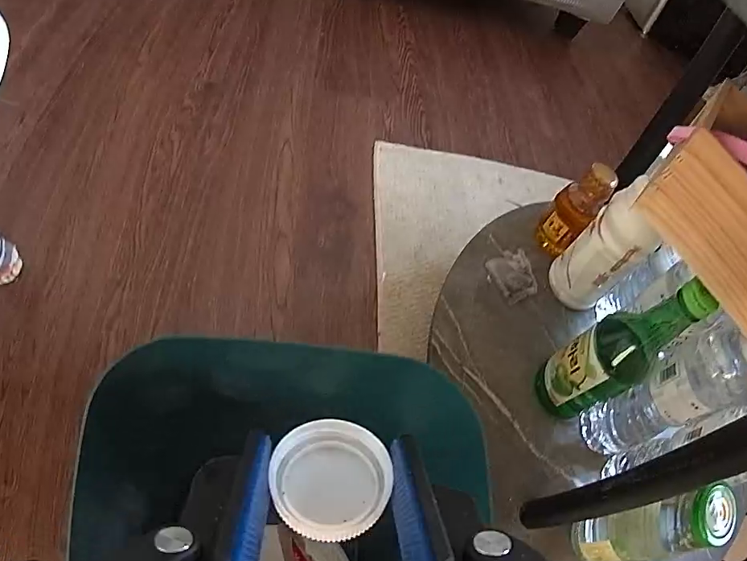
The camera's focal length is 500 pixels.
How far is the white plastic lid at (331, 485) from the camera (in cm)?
12.5
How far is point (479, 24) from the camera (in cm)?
96.6
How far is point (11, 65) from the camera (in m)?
0.745
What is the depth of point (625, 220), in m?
0.374
